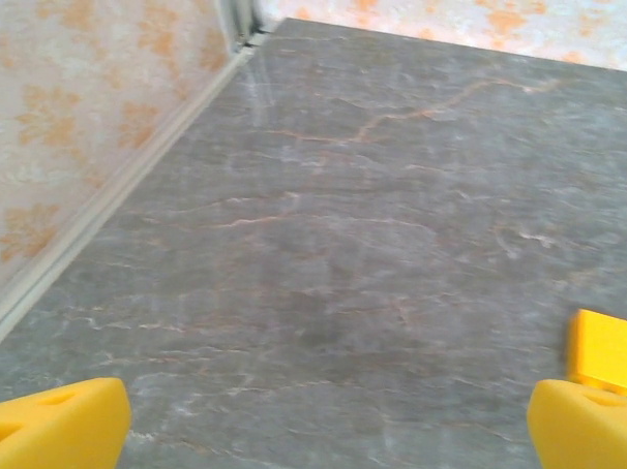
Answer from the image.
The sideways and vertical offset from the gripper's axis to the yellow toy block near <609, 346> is 0.148 m right and 0.066 m down.
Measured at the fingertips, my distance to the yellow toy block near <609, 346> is 0.191 m.
